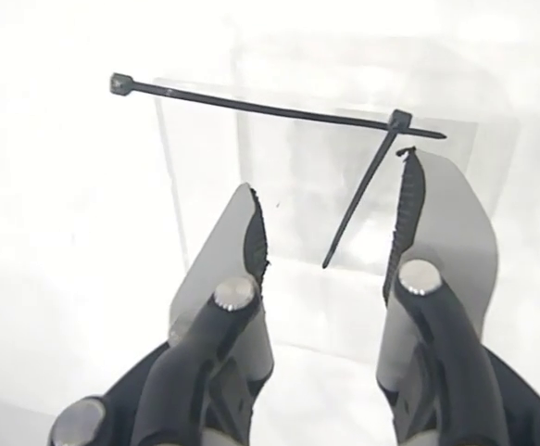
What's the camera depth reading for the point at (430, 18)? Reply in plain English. Relative to the camera, the point at (430, 18) sits at a depth of 0.114 metres.
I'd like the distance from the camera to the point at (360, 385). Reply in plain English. Looking through the camera, the point at (360, 385) is about 0.217 metres away.
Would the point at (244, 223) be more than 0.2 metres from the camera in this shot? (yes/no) No.
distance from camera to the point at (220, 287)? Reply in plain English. The camera sees the point at (220, 287) at a depth of 0.089 metres.
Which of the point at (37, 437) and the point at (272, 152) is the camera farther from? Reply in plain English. Of the point at (37, 437) and the point at (272, 152), the one sitting further away is the point at (37, 437).
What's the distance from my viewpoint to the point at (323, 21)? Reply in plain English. The camera's distance to the point at (323, 21) comes out to 0.126 metres.
